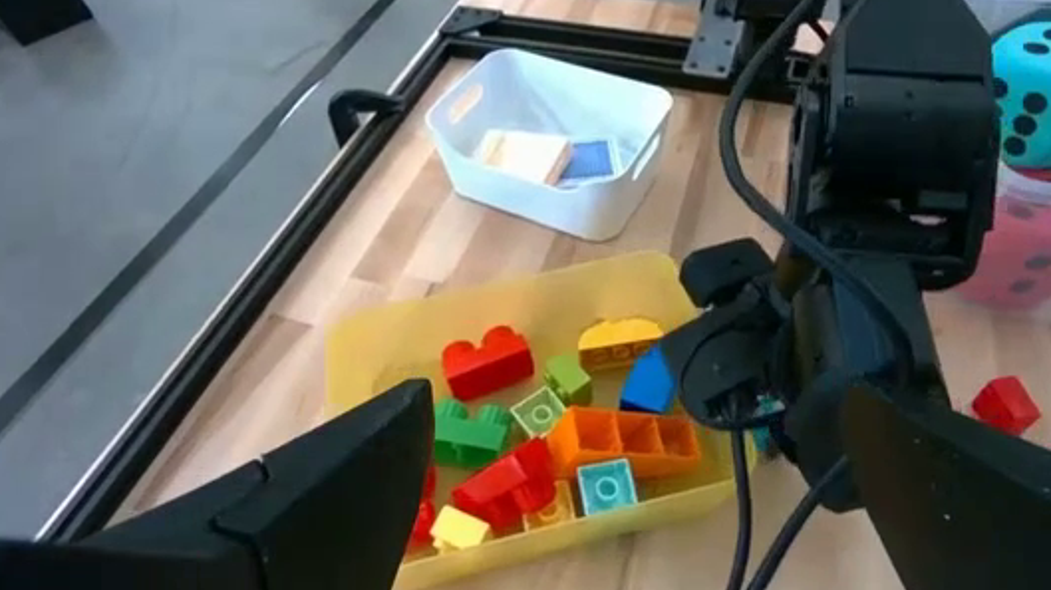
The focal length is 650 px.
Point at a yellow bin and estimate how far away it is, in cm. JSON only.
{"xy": [386, 342], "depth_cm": 48.2}
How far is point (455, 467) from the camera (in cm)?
44.7
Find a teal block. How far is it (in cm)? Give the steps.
Location: (606, 483)
Opposite edges: (581, 491), (634, 480)
Size in the image = sqrt((634 - 581)^2 + (491 - 480)^2) = 54 px
True size: about 3.3 cm
Depth = focal length * true size / size in the image = 650 * 3.3 / 54 = 39.7 cm
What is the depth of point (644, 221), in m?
0.60
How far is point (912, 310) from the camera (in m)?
0.25
